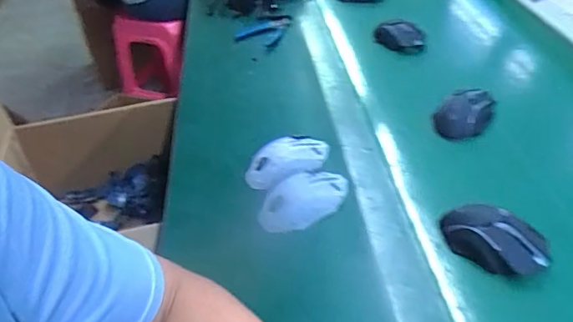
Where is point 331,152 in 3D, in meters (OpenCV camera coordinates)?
(0.062, -0.012, 0.687)

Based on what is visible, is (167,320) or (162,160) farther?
(162,160)

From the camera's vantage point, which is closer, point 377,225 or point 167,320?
point 167,320

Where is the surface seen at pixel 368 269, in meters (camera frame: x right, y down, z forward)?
(0.089, 0.117, 0.536)

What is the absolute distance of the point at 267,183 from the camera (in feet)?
2.131

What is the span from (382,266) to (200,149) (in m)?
0.374

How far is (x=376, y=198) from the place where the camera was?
0.613m

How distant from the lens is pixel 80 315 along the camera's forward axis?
0.342 meters

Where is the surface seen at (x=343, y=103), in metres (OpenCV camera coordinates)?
(0.092, -0.093, 0.798)

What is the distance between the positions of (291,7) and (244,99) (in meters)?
0.381

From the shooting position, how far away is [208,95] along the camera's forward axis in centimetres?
87.8

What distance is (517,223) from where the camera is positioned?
1.744 ft

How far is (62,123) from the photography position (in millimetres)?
1039

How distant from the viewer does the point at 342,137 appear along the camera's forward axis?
72.3 cm

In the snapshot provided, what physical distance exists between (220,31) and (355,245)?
0.708 m

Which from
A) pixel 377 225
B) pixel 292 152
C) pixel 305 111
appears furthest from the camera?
pixel 305 111

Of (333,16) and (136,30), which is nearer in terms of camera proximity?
(333,16)

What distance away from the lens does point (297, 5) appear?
1.116 meters

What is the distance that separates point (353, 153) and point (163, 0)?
4.519 ft

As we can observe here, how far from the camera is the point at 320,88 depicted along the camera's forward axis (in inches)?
32.53

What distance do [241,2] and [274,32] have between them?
0.656 ft

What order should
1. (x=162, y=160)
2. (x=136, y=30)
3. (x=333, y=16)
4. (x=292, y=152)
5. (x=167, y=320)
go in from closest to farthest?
(x=167, y=320) → (x=292, y=152) → (x=162, y=160) → (x=333, y=16) → (x=136, y=30)

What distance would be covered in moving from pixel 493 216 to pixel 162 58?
5.089 ft
